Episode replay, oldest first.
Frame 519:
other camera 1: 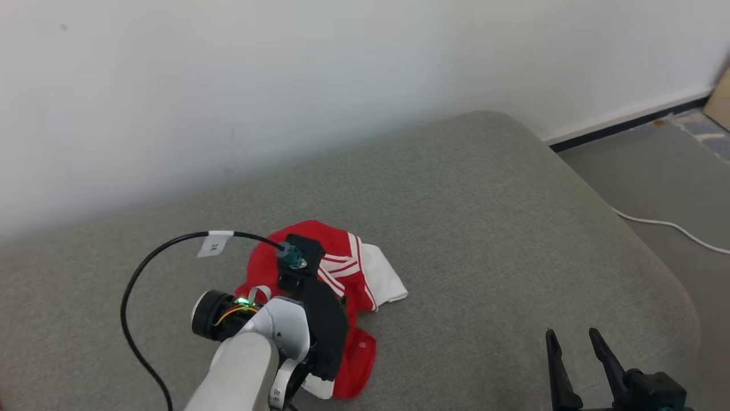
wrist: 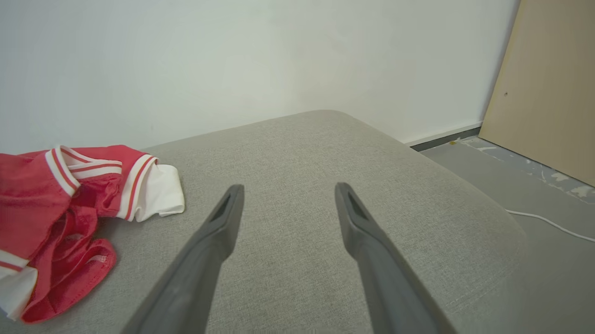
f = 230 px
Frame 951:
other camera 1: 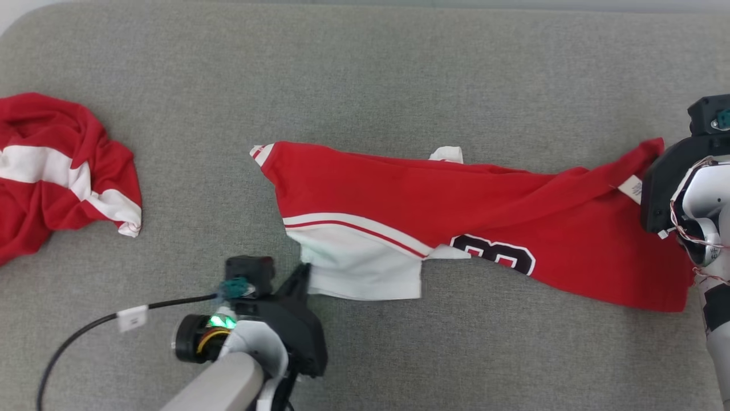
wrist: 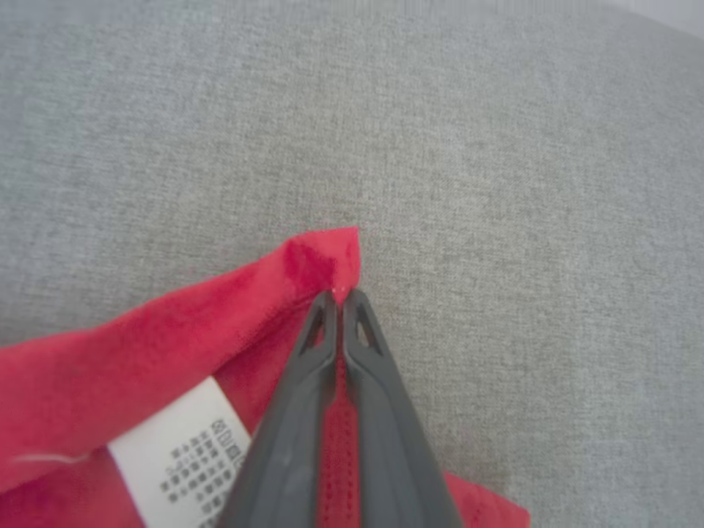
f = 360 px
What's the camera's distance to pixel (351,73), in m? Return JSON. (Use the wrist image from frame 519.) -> {"result_m": 0.753}
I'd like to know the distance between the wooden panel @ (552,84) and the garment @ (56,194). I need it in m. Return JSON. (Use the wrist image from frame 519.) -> {"result_m": 1.308}
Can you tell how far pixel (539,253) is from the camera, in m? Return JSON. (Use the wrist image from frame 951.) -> {"result_m": 0.147}
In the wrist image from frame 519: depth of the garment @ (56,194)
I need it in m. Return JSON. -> {"result_m": 0.217}
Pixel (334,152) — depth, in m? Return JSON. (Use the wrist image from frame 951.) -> {"result_m": 0.142}
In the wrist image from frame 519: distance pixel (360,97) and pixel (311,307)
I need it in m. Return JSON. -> {"result_m": 0.764}
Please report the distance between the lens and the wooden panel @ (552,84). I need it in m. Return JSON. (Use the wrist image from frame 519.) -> {"result_m": 0.754}
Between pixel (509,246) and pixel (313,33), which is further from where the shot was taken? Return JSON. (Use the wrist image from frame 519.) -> {"result": "pixel (313,33)"}
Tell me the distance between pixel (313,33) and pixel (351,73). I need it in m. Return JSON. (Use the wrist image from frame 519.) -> {"result_m": 0.178}
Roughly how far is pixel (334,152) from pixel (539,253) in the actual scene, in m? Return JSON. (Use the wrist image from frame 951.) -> {"result_m": 0.092}
